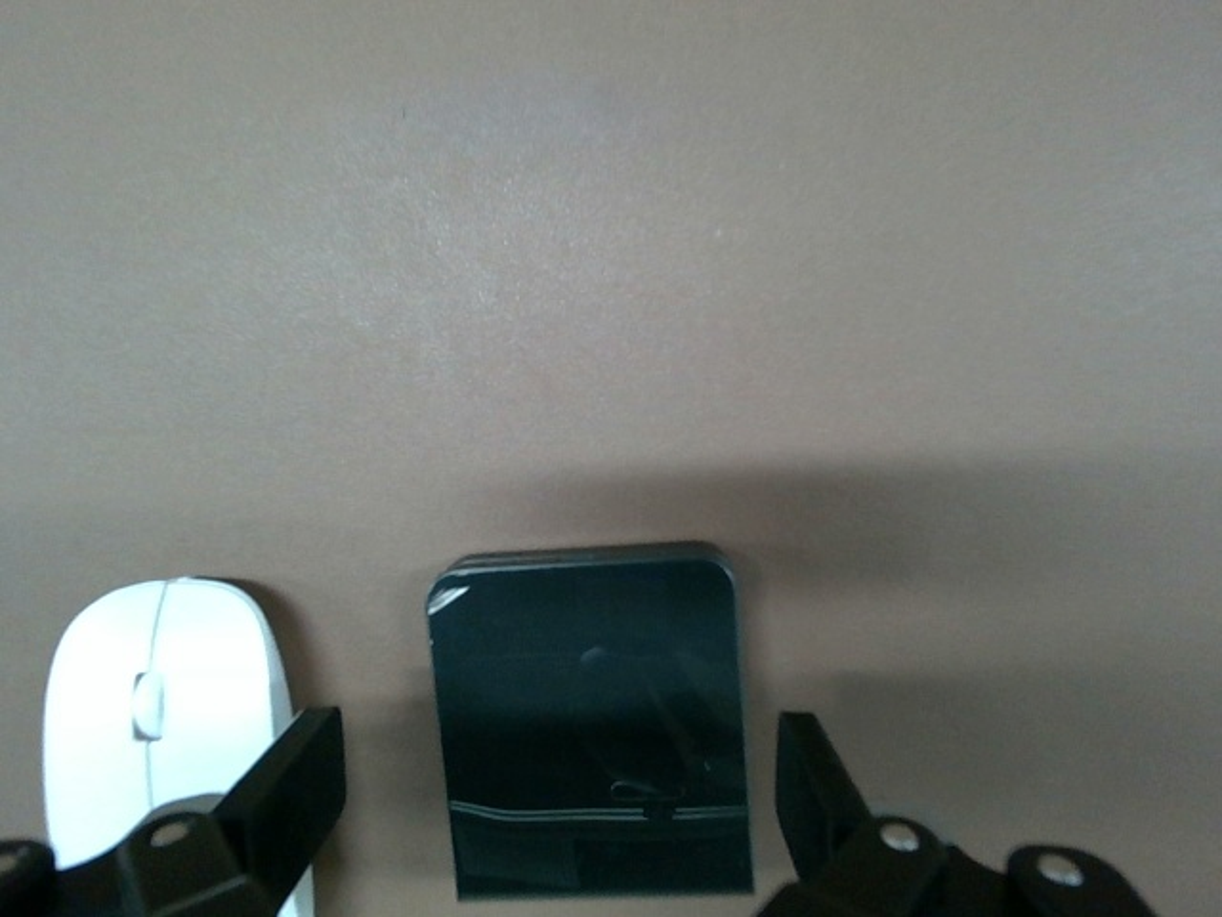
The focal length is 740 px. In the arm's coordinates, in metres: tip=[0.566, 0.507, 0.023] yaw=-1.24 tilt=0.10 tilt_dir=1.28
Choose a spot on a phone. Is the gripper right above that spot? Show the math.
Phone: pixel (589, 717)
Where the gripper would land: (571, 717)
Error right in the picture ≈ 0.004 m
Error up in the picture ≈ 0.000 m
Picture right, in the arm's axes = (cos(yaw), sin(yaw)) = (cos(-1.24), sin(-1.24)) = (0.325, -0.946)
Picture up, in the arm's axes = (-sin(yaw), cos(yaw)) = (0.946, 0.325)
Move = error right * picture right + error up * picture up = 0.004 * (0.325, -0.946) + 0.000 * (0.946, 0.325) = (0.001, -0.004) m
Target = tip + move = (0.566, 0.507) + (0.001, -0.004) = (0.567, 0.503) m
Length of the move = sqrt(0.001^2 + (-0.004)^2) = 0.004 m
Lined up (within 0.02 m)? 0.004 < 0.02, so yes
